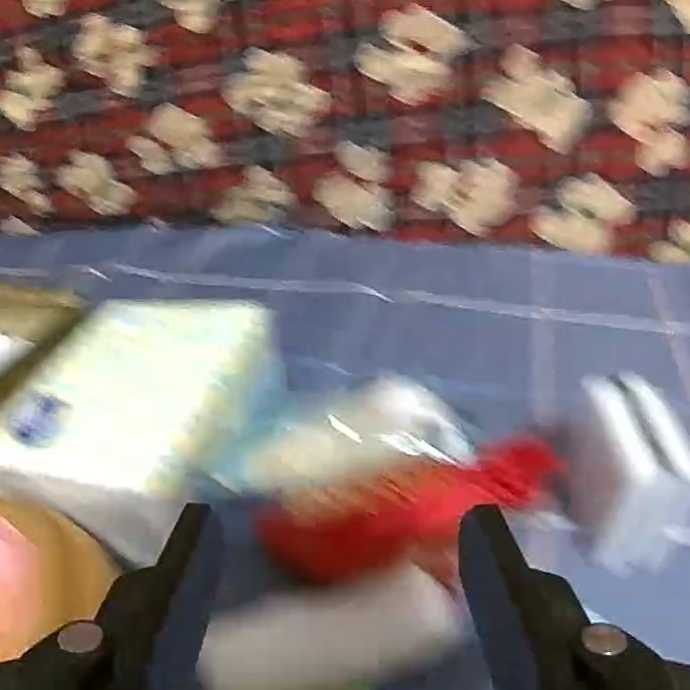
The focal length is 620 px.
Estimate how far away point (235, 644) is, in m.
0.17
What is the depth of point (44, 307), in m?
0.35
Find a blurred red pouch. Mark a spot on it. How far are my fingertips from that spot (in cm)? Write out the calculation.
Where the fingertips would meet: at (342, 529), depth ≈ 12.9 cm
Blurred red pouch: at (391, 523), depth ≈ 19.3 cm
Forward = object depth − fingertip depth = 19.3 − 12.9 = 6.4 cm
Right of the fingertips ≈ 1.6 cm
Down from the fingertips ≈ 1.6 cm
Distance = √(forward² + right² + down²) = √(6.4² + 1.6² + 1.6²) = 6.8 cm
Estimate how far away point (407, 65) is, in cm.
41.6
